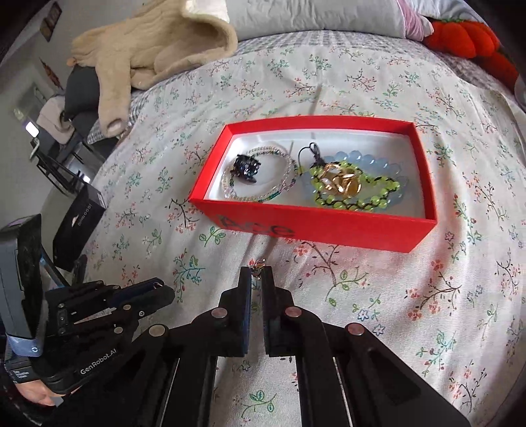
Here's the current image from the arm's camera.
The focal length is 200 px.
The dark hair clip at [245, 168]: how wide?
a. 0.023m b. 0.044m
a
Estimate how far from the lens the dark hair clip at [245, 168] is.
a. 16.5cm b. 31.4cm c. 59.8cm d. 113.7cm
a
